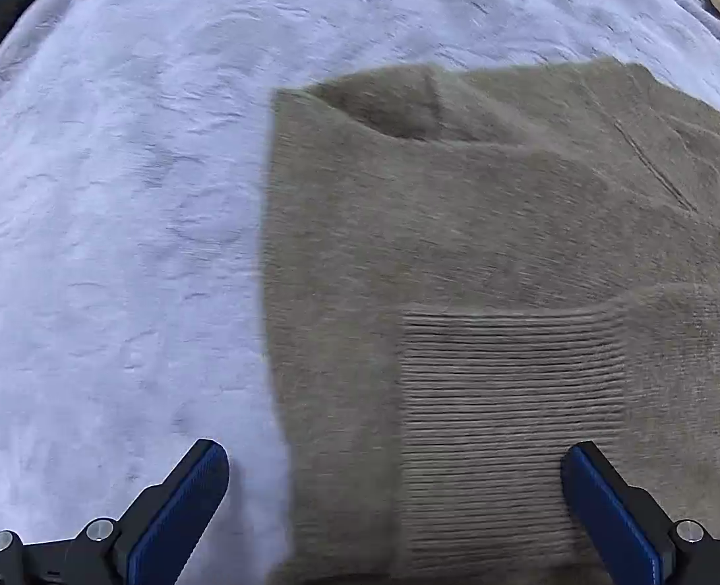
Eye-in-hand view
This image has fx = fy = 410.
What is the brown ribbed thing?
a knitted garment

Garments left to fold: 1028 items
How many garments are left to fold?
1028 items

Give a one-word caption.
Laundry

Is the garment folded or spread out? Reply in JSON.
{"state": "folded"}

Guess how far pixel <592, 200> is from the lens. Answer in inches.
4.9 inches

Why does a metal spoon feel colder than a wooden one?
Metal conducts heat away from your hand faster than wood does.

